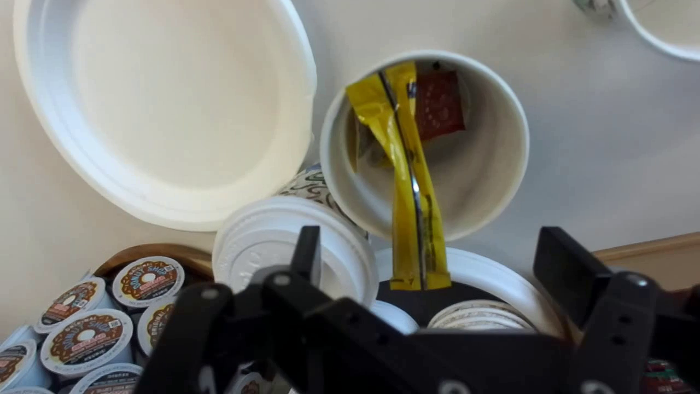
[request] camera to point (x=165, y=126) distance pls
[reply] 30.9 centimeters
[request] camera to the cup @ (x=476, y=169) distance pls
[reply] 21.4 centimeters
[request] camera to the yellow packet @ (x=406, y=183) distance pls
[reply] 16.6 centimeters
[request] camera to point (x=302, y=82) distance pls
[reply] 26.2 centimeters
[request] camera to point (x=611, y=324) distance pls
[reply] 9.0 centimeters
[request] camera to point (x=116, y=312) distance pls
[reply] 27.9 centimeters
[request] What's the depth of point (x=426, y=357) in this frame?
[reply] 7.6 centimeters
